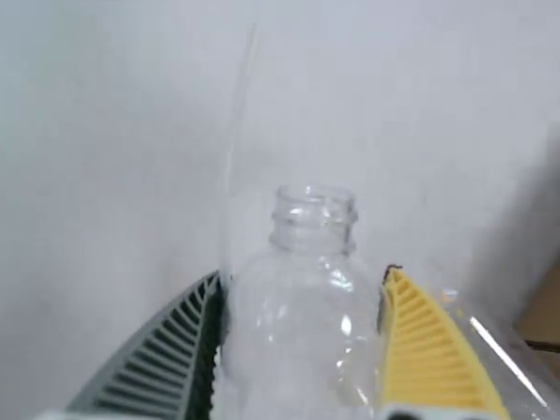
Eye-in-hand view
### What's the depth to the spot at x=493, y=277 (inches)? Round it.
9 in

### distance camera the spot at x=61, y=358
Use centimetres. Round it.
21 cm

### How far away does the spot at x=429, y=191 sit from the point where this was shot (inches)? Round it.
9 in

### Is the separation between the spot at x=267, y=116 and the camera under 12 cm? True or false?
false

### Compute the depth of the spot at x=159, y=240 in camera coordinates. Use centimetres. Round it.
22 cm

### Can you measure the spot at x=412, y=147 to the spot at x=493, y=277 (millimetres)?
84 mm

